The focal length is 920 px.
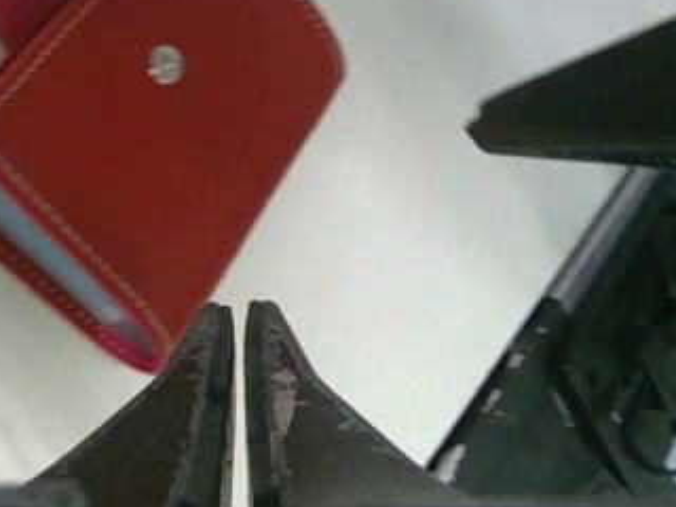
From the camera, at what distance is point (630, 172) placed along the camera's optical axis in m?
0.396

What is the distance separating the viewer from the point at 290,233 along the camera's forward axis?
263 millimetres

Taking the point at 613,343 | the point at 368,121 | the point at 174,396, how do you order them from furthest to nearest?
the point at 613,343
the point at 368,121
the point at 174,396

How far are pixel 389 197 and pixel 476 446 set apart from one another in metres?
0.086

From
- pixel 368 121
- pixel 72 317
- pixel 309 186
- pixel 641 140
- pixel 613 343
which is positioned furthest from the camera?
pixel 613 343

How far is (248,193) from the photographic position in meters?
0.222

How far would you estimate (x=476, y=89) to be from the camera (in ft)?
1.092

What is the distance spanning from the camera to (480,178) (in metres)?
0.327

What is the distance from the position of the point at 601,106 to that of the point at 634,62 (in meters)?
0.016

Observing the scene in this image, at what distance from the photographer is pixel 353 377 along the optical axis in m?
0.274

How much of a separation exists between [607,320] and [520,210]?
0.180 feet

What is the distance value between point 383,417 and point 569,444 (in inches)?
3.68

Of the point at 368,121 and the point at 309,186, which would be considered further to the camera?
the point at 368,121

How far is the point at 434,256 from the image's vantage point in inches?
12.01

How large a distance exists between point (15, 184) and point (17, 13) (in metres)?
0.049

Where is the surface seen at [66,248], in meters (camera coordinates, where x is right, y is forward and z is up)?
(-0.057, 0.186, 0.001)

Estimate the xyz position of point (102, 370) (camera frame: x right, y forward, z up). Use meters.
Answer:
(-0.057, 0.216, -0.028)

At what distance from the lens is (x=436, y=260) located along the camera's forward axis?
306 mm

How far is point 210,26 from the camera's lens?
8.60 inches

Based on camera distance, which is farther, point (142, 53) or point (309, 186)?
point (309, 186)

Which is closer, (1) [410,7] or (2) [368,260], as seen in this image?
(2) [368,260]

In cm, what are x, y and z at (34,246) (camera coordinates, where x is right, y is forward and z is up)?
(-6.7, 19.5, 0.2)

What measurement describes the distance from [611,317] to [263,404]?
0.283m
